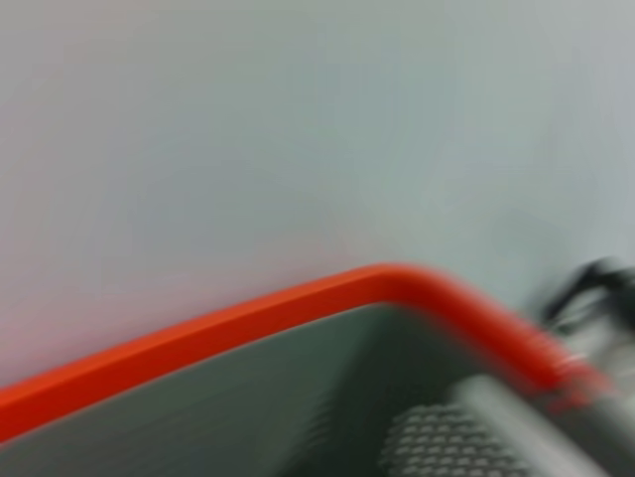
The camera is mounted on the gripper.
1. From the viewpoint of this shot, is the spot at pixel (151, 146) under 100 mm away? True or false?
false
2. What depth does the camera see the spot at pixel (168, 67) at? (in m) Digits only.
0.260
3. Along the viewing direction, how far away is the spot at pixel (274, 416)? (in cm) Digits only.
38.6
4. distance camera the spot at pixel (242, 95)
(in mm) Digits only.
288
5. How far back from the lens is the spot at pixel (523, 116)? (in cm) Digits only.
43.0
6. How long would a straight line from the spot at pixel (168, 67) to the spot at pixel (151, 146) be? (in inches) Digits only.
1.4
